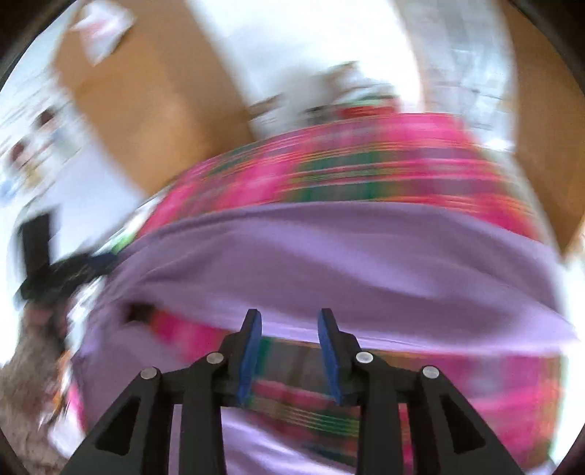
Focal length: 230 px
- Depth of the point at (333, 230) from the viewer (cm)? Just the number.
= 22.7
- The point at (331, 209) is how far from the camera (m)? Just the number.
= 0.244
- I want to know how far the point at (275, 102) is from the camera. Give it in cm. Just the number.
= 110.2
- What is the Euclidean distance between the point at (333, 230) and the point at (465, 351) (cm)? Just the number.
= 16.8
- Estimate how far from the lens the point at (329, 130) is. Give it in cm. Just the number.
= 39.7
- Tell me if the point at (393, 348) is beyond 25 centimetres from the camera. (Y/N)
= N
